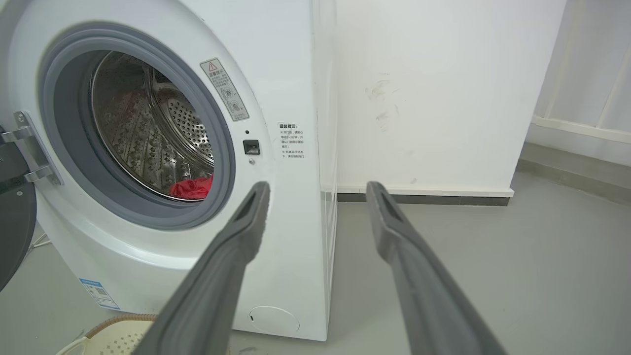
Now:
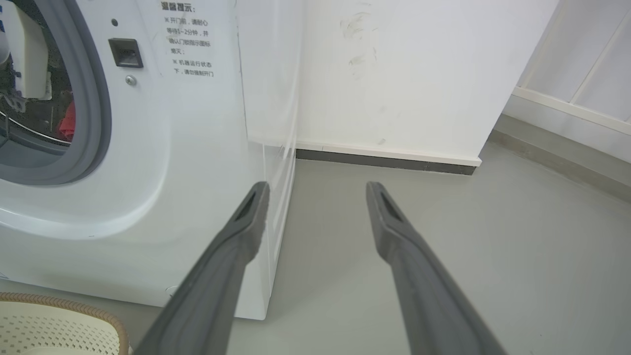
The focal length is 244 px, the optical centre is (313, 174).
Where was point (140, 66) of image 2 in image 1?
[258, 153]
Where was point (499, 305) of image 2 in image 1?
[545, 328]
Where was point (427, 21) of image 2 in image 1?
[439, 80]
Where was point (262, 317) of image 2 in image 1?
[324, 339]
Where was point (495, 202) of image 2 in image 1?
[534, 230]
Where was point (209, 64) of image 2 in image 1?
[302, 151]
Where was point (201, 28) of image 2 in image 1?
[299, 135]
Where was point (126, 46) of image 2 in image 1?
[251, 143]
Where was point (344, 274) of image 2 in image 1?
[391, 302]
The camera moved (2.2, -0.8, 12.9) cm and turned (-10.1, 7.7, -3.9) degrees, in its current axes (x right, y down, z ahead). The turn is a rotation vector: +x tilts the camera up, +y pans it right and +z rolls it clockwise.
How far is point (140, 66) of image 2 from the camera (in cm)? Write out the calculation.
Match in image 1: (258, 153)
Lens distortion: small
With the camera's turn undone = (258, 153) rotated by (10.1, -7.7, 3.9) degrees = (223, 101)
Shift in x = 223 - 140 = 83 px
Pixels from centre = 223 - 313 = -90 px
Depth = (focal length * move right - pixels from centre * move ahead) / shift = (244 * 2.2 - (-90) * 12.9) / 83 = (536.8 - (-1161)) / 83 = 1697.8 / 83 = 20.5 cm
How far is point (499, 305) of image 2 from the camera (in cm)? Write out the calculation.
Match in image 1: (545, 328)
Lens distortion: too large to triangulate
Depth ~ 52.9 cm
